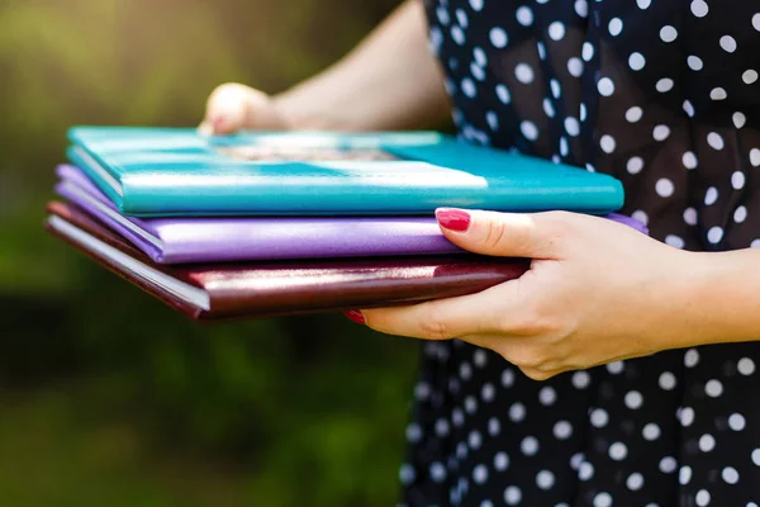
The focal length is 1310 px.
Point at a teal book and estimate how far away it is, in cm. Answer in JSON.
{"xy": [323, 176], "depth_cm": 59.4}
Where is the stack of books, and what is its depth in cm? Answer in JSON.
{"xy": [299, 213], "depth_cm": 58.6}
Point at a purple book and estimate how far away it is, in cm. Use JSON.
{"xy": [264, 231], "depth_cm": 56.9}
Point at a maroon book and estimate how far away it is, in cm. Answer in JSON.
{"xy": [281, 275], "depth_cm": 56.6}
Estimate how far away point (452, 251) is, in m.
0.601
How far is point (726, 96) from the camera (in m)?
0.643
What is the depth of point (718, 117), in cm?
65.4
